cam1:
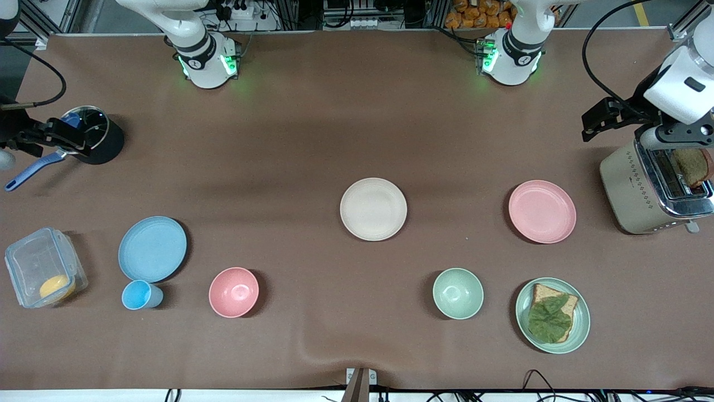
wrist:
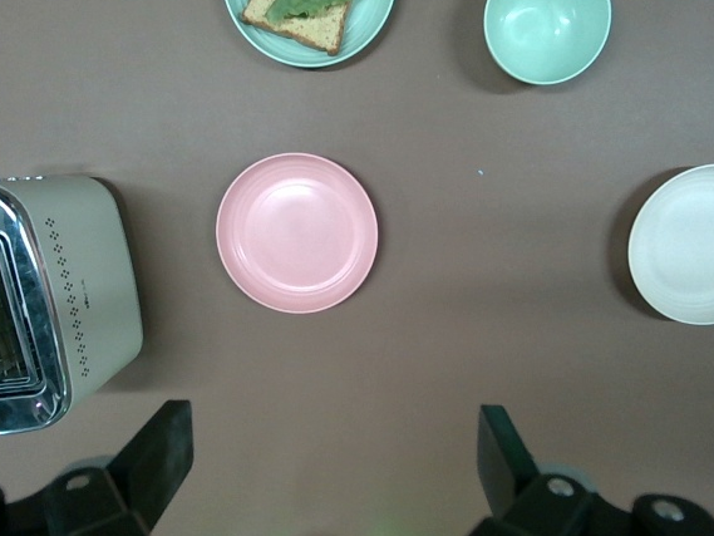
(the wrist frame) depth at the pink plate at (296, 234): 616 mm
